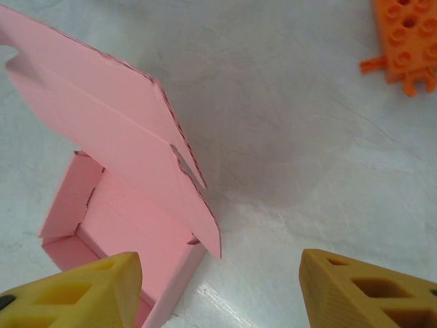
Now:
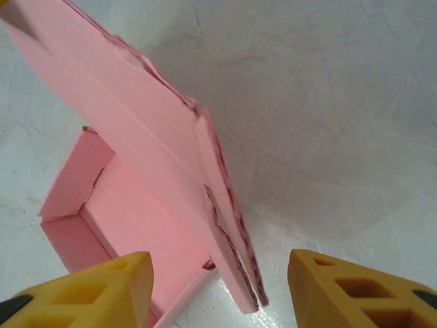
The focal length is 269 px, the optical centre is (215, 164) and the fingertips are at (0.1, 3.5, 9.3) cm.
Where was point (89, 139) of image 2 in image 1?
[80, 162]
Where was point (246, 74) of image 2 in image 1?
[203, 90]
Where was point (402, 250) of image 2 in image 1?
[339, 201]
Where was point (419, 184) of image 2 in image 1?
[340, 149]
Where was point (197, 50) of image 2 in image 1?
[163, 78]
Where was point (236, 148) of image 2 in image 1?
[204, 149]
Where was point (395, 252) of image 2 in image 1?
[335, 204]
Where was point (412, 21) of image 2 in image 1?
[312, 36]
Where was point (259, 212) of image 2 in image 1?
[230, 197]
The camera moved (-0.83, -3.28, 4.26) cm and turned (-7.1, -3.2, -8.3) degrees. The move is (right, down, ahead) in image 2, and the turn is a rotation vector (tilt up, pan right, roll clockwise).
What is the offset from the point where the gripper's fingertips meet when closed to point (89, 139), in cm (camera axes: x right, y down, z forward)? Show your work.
In image 1: (80, 162)
Lens distortion: small
With the camera's turn undone = (80, 162) rotated by (7.1, 3.2, 8.3) degrees = (101, 111)
Parallax in y = 111 - 139 = -28 px
Pixels from centre = 111 - 164 = -53 px
Depth = (focal length · move down - pixels from centre · move ahead) / parallax = (269 · (-3.28) - (-53) · 4.26) / (-28) = (-882.32 - (-225.78)) / (-28) = -656.54 / (-28) = 23.4 cm
Right of the camera = (x - centre x) · depth / focal length = (89 - 215) · 23.4 / 269 = -11.0 cm
Down from the camera = (y - centre y) · depth / focal length = (139 - 164) · 23.4 / 269 = -2.2 cm
Offset = (right, down, depth) - fingertips = (-11.0, -2.2, 23.4) - (0.1, 3.5, 9.3) = (-11.1, -5.7, 14.1) cm
Between the fingers? no
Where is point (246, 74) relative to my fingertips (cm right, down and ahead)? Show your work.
In image 1: (203, 90)
Lens distortion: small
With the camera's turn undone = (203, 90) rotated by (7.1, 3.2, 8.3) degrees = (232, 53)
Parallax in y = 53 - 74 = -21 px
Pixels from centre = 53 - 164 = -111 px
Depth = (focal length · move down - pixels from centre · move ahead) / parallax = (269 · (-3.28) - (-111) · 4.26) / (-21) = (-882.32 - (-472.86)) / (-21) = -409.46 / (-21) = 19.5 cm
Right of the camera = (x - centre x) · depth / focal length = (246 - 215) · 19.5 / 269 = 2.2 cm
Down from the camera = (y - centre y) · depth / focal length = (74 - 164) · 19.5 / 269 = -6.5 cm
Offset = (right, down, depth) - fingertips = (2.2, -6.5, 19.5) - (0.1, 3.5, 9.3) = (2.1, -10.0, 10.2) cm
Between the fingers? no
